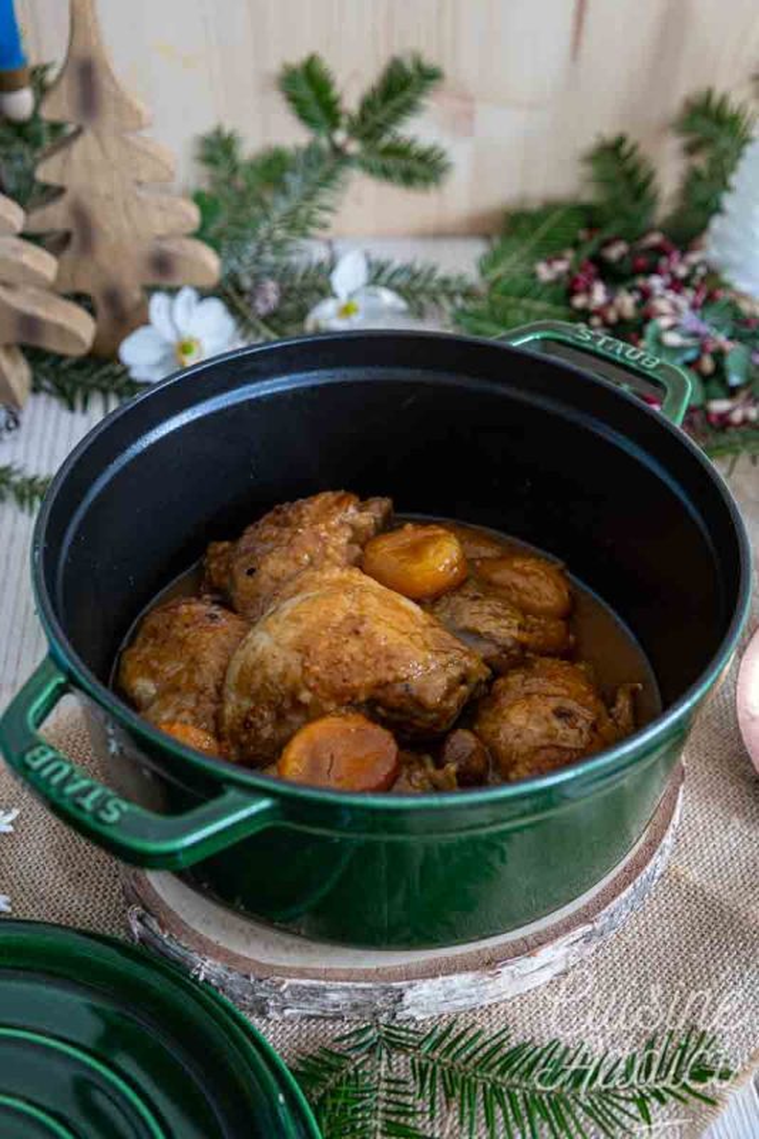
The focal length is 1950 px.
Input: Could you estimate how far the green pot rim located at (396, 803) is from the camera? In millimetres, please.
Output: 619 mm
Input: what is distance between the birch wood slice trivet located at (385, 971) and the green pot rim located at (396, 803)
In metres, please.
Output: 0.120 m
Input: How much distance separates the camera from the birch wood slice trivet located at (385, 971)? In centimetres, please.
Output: 71.4 cm
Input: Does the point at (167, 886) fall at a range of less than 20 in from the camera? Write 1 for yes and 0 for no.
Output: 0
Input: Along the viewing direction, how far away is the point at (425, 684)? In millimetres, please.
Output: 714 mm
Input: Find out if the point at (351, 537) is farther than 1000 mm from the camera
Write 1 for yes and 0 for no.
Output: 0
